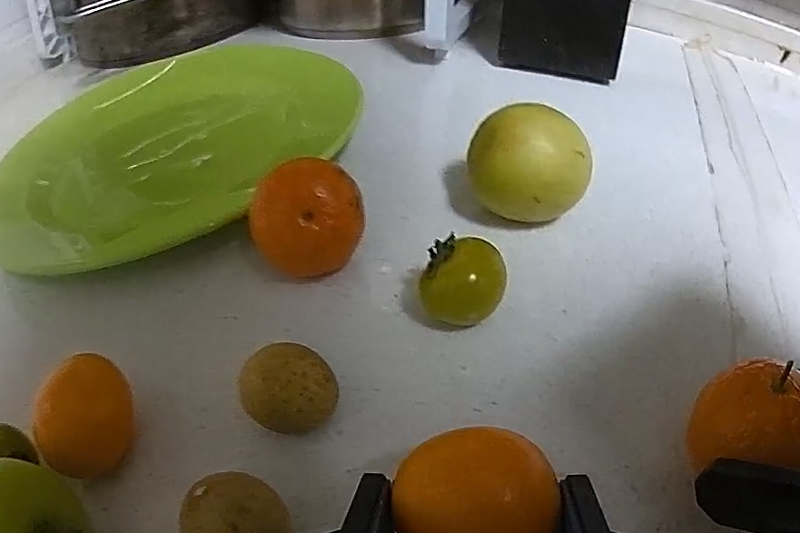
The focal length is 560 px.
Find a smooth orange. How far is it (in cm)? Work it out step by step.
Location: (477, 499)
Edges: (391, 499), (560, 499)
Size in the image = 560 − 391 = 169 px
True size ≈ 3.5 cm
Depth = focal length × true size / size in the image = 560 × 3.5 / 169 = 11.6 cm
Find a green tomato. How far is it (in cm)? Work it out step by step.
Location: (463, 281)
Edges: (448, 326), (478, 237)
Size in the image = √((478 − 448)² + (326 − 237)²) = 94 px
True size ≈ 3.1 cm
Depth = focal length × true size / size in the image = 560 × 3.1 / 94 = 18.5 cm
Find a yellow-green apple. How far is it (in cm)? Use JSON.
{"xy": [528, 163], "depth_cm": 19.8}
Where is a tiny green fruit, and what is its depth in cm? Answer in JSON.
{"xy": [0, 445], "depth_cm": 11.9}
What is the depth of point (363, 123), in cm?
28.2
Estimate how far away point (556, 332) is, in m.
0.192
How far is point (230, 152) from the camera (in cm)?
24.9
